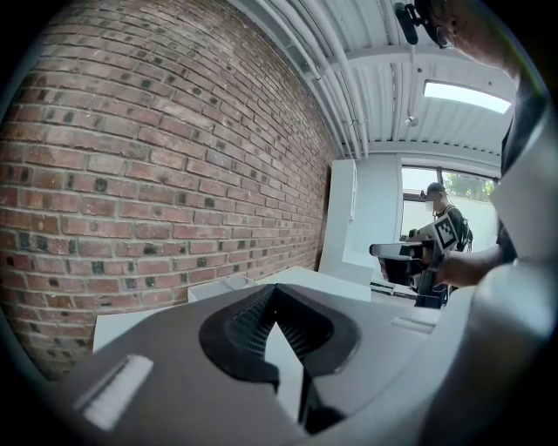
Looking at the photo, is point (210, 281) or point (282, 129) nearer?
point (210, 281)

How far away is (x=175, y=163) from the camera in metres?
0.35

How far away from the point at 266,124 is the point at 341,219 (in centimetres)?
118.1

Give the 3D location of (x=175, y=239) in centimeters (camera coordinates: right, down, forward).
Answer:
(-34.5, 6.3, 38.4)

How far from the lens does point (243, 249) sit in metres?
0.64

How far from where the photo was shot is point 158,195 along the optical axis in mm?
325

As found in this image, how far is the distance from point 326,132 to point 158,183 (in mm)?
1825

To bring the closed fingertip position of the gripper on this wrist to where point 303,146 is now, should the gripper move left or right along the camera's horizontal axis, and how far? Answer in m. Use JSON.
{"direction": "right", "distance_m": 0.219}

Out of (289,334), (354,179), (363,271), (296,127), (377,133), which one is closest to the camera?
(289,334)

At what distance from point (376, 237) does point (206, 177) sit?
107.64 inches

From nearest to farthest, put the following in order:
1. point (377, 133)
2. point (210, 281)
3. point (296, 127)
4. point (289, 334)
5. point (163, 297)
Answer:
point (289, 334) → point (163, 297) → point (210, 281) → point (296, 127) → point (377, 133)

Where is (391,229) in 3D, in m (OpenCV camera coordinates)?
(2.117, 0.142, 1.957)

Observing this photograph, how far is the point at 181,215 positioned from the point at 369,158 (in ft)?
10.39

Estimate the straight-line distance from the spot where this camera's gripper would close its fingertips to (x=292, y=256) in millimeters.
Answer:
974

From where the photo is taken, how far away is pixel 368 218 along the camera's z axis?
220.7 cm

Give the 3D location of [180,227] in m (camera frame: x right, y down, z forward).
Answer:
(-0.330, 0.021, 0.396)

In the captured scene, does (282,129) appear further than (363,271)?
No

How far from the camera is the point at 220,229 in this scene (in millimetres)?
522

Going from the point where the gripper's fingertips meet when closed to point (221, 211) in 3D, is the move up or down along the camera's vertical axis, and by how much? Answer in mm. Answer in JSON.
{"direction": "up", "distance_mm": 97}

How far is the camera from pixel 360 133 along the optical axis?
1546 mm

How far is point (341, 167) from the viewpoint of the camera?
139.1 cm

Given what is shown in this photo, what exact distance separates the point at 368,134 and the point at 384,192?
1189 millimetres

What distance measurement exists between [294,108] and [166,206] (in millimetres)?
1083

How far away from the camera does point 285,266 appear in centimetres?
97.7

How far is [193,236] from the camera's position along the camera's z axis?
0.44m

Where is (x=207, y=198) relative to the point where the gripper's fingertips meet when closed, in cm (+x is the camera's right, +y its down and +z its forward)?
(-26.8, -14.3, 35.3)
